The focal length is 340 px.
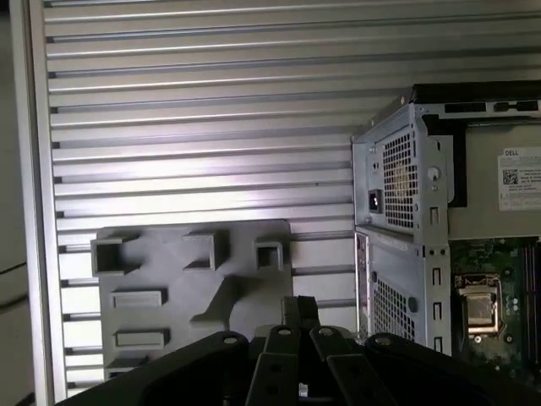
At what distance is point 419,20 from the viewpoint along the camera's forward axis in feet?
1.21

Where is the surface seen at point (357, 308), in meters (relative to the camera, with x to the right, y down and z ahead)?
(0.097, 0.114, 0.374)

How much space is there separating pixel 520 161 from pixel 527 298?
0.739 feet

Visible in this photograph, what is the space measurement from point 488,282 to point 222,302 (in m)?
0.29

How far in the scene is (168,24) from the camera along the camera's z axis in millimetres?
373

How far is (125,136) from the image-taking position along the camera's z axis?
1.240 ft

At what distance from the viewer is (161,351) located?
1.221 ft

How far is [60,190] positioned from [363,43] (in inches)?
15.03

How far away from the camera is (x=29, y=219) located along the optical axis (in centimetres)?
37.9

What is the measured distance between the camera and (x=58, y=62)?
37.6cm

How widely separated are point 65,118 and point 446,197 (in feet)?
1.30

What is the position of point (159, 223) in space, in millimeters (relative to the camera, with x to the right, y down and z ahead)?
(-127, 20, 379)

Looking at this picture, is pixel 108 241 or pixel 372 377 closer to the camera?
pixel 372 377

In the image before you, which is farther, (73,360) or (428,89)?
(73,360)

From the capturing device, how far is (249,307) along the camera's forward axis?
37.6 cm

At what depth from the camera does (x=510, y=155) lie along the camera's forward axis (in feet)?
0.73

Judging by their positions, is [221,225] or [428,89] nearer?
[428,89]

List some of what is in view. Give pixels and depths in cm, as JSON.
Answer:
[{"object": "grey fixture plate", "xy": [170, 278], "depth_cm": 37.3}]
